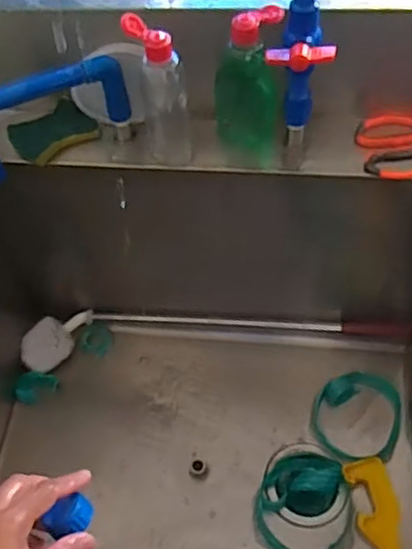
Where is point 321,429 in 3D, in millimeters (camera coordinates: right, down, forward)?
(170, 228, 963)

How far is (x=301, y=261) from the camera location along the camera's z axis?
3.683ft

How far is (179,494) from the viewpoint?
91.2 centimetres

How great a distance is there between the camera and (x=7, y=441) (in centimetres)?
96.1

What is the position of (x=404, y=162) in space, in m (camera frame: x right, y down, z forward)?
(0.222, -0.126, 0.726)

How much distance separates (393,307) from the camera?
1.065 metres

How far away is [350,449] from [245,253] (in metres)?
0.363

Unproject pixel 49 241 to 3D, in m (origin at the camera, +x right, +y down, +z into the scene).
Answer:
(-0.247, -0.052, 1.012)

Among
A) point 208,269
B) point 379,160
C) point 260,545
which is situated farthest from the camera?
point 208,269

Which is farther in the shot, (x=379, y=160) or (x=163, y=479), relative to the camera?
(x=163, y=479)

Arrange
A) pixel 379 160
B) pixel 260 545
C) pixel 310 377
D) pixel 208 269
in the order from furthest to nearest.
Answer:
pixel 208 269
pixel 310 377
pixel 260 545
pixel 379 160

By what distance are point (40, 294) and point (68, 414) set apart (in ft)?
0.634

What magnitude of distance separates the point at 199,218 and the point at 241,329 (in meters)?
0.199

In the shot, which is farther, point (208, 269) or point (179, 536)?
point (208, 269)

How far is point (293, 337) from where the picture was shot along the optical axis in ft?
3.409

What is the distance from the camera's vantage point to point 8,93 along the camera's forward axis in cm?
66.3

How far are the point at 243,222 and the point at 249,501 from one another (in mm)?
451

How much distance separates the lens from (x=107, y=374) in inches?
40.32

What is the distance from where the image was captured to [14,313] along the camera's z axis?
1.014 meters

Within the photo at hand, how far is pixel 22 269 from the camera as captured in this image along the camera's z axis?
1.000m

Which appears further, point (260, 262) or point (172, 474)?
point (260, 262)

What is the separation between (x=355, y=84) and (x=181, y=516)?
613 mm

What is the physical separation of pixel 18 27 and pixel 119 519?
2.150 feet
